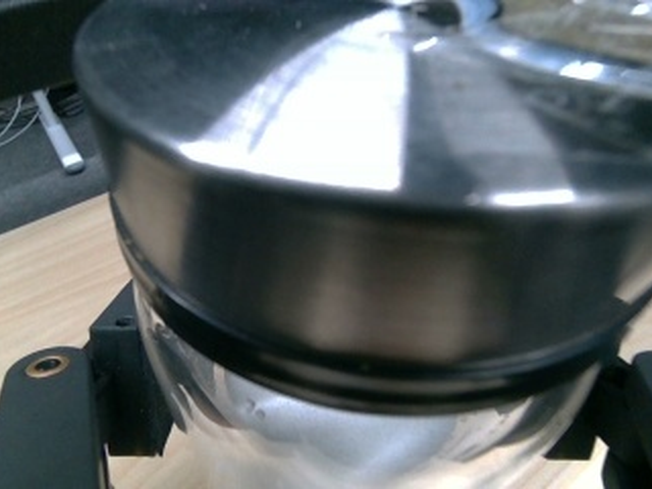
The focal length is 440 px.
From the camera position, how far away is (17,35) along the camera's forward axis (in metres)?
0.071

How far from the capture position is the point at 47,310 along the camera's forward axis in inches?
11.13

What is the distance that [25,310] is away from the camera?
28.4 centimetres

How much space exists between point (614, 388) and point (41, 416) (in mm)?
86

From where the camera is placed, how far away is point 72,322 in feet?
0.898

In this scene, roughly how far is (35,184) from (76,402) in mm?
1633

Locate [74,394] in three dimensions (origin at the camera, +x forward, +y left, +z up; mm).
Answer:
(60, 36, -21)

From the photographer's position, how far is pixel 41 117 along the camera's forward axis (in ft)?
5.287

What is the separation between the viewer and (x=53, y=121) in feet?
5.175

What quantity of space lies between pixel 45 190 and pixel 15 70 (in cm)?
154.7

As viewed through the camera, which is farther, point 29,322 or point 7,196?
point 7,196

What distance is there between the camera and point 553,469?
0.206 meters

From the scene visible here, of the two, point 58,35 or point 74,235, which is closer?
point 58,35

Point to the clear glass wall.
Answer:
(349, 437)

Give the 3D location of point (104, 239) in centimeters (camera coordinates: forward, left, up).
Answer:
(32.8, 17.1, 0.4)

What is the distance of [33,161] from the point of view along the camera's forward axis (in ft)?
4.861

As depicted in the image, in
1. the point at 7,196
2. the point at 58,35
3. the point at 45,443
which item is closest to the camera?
the point at 45,443
